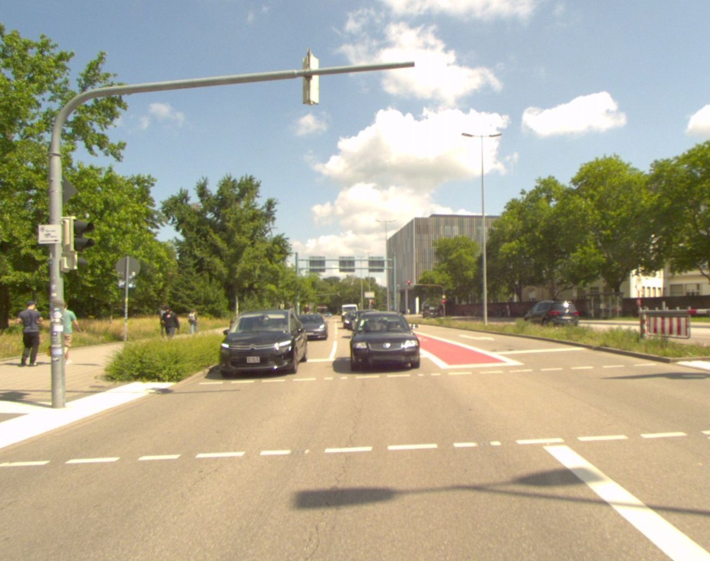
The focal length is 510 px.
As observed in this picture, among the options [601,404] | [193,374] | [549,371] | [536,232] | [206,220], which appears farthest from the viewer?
[206,220]

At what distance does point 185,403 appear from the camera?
9861 mm

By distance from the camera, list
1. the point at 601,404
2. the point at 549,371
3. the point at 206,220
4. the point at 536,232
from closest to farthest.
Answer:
the point at 601,404 < the point at 549,371 < the point at 536,232 < the point at 206,220

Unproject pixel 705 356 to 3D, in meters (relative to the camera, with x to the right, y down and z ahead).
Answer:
(8.56, 1.83, 11.49)

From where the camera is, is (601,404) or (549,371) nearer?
(601,404)

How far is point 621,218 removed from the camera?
5089 centimetres

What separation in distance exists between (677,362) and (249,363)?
10.1m

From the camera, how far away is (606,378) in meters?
10.2

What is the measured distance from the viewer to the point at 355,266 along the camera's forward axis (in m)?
57.3

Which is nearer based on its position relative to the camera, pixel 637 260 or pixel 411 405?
pixel 411 405

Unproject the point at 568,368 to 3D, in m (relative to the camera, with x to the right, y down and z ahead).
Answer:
(5.33, 2.18, 12.01)

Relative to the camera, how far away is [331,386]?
11006mm

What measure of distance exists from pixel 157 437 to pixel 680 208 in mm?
48283

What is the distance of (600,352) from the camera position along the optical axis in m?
14.5

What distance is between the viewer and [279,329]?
1428 centimetres

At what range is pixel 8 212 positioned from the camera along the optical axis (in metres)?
21.8

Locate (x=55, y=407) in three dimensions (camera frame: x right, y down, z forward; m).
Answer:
(-4.81, 2.10, 8.67)

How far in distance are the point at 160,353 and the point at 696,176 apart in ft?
163

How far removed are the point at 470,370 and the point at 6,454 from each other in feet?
30.7

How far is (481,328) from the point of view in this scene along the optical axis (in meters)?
29.4

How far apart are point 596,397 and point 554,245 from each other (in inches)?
2173

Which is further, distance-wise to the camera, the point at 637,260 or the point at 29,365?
the point at 637,260

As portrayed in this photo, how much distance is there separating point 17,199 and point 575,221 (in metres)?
49.2
